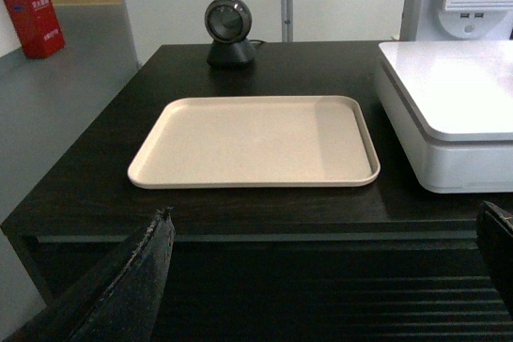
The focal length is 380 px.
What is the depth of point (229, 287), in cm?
41.8
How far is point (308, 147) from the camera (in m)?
0.504
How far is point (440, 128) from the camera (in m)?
0.374
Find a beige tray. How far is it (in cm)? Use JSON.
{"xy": [214, 141], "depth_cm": 52.6}
